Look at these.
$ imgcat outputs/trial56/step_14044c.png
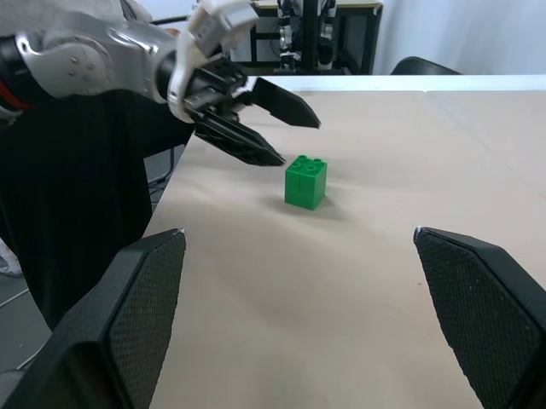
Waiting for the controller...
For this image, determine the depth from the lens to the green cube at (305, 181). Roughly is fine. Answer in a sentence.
The depth of the green cube at (305, 181) is 12 inches.
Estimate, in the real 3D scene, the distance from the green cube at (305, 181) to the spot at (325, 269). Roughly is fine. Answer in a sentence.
The straight-line distance between the green cube at (305, 181) and the spot at (325, 269) is 3 inches.
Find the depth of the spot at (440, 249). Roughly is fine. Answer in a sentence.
The camera sees the spot at (440, 249) at a depth of 3 inches.
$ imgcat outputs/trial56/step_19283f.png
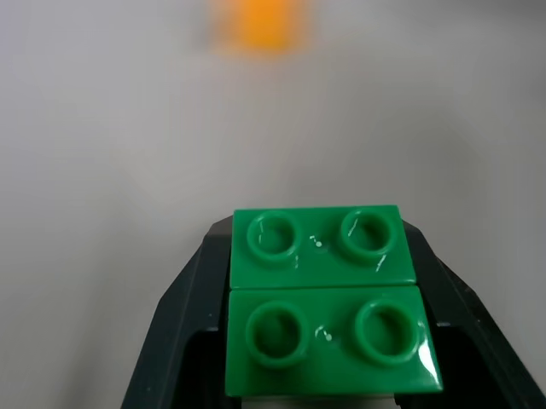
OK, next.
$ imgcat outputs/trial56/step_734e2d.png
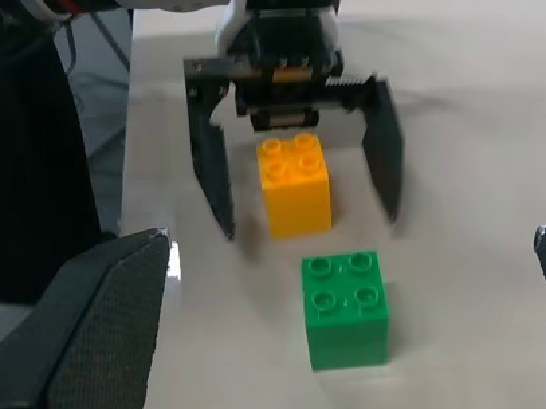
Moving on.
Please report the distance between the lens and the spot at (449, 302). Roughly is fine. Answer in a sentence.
Seen from the camera, the spot at (449, 302) lies at a depth of 9 inches.
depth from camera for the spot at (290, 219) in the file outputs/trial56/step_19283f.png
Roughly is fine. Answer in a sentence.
The distance between the camera and the spot at (290, 219) in the file outputs/trial56/step_19283f.png comes out to 3 inches.
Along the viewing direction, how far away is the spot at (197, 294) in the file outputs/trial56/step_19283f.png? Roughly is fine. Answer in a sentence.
Measured from the camera, the spot at (197, 294) in the file outputs/trial56/step_19283f.png is 3 inches away.
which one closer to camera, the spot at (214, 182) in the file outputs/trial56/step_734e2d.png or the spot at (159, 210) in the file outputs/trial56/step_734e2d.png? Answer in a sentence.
Comparing the spot at (214, 182) in the file outputs/trial56/step_734e2d.png and the spot at (159, 210) in the file outputs/trial56/step_734e2d.png, the smaller distance from the camera belongs to the spot at (214, 182) in the file outputs/trial56/step_734e2d.png.
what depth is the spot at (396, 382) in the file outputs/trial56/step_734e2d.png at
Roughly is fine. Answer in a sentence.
The spot at (396, 382) in the file outputs/trial56/step_734e2d.png lies at roughly 8 inches from the camera.
